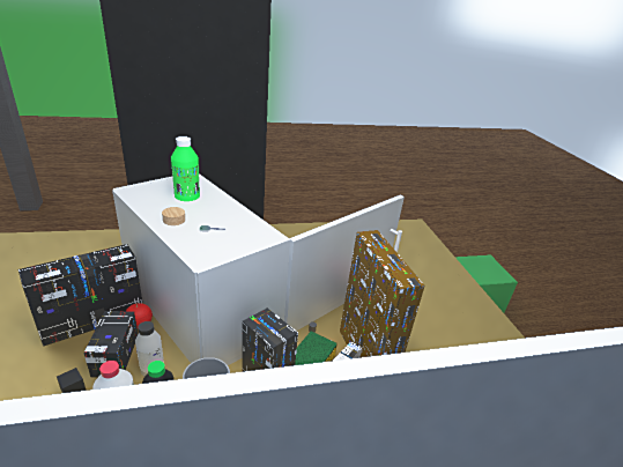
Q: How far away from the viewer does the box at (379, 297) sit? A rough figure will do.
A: Roughly 872 mm.
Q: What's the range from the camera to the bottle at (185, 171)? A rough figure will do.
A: Roughly 991 mm.
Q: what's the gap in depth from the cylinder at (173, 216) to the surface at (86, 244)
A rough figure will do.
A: Roughly 411 mm.
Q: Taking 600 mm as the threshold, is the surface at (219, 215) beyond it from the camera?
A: Yes.
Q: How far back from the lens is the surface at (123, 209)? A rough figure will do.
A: Roughly 1025 mm.
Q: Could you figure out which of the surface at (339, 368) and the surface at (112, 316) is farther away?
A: The surface at (112, 316).
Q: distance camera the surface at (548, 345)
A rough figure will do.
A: Roughly 395 mm.
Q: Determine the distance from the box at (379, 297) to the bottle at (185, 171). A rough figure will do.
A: Roughly 517 mm.
